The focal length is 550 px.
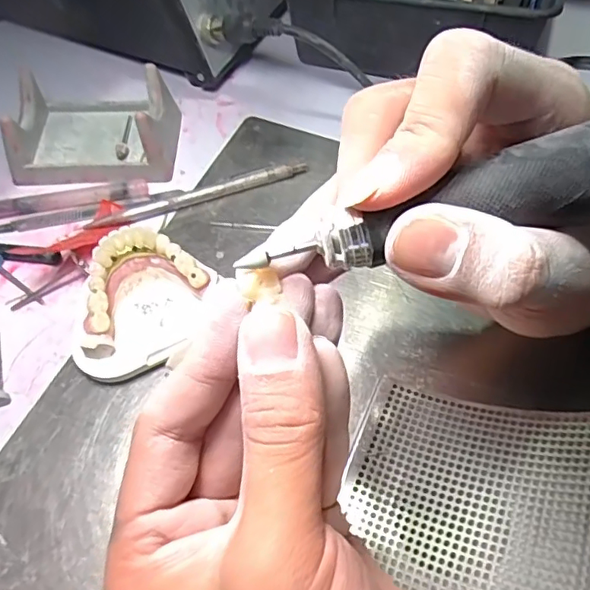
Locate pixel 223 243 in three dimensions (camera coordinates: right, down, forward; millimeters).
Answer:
(-42, -30, 319)

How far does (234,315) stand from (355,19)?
0.930ft

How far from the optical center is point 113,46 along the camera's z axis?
400 millimetres

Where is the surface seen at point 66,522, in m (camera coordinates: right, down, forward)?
(-0.100, 0.099, 0.239)

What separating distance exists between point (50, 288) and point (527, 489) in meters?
0.256

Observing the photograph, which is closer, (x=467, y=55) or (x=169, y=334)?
(x=467, y=55)

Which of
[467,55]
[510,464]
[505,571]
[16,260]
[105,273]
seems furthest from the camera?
[16,260]

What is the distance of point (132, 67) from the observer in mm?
406

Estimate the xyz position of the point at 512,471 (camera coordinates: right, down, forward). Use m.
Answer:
(0.088, 0.071, 0.221)

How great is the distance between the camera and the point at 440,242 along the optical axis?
0.427ft

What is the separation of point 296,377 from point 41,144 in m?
0.301

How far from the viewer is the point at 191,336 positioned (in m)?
0.274

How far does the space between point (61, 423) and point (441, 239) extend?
212mm

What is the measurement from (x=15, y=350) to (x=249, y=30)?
0.769 ft

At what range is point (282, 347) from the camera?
140 mm

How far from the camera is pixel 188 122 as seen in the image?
37.6 cm

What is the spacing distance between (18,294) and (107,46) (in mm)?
209

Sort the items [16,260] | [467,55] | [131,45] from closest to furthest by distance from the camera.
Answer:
[467,55] < [16,260] < [131,45]

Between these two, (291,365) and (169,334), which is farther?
(169,334)

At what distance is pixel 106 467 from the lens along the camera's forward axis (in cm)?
25.1

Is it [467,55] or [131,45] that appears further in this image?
[131,45]

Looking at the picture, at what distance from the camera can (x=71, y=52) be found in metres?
0.420

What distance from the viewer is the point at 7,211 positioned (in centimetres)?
32.9
